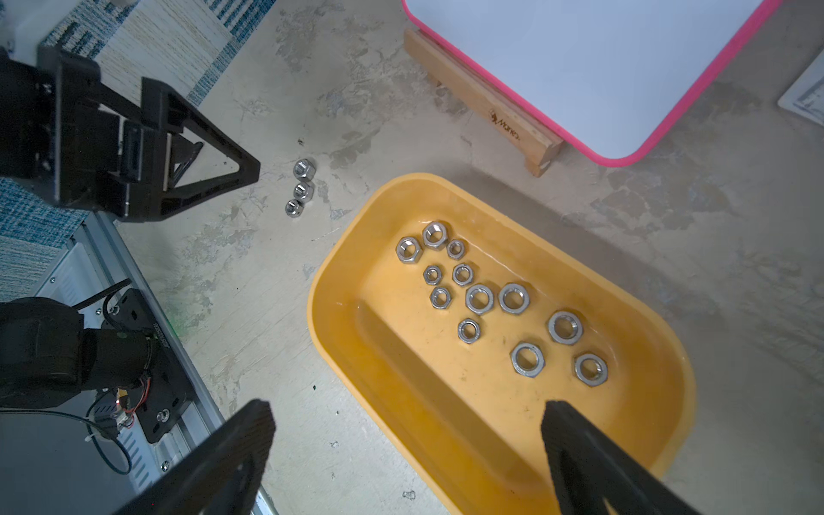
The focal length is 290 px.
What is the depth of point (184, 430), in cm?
33.9
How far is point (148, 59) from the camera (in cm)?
47.2
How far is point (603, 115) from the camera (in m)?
0.20
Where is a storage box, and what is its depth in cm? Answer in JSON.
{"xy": [325, 311], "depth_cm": 25.7}
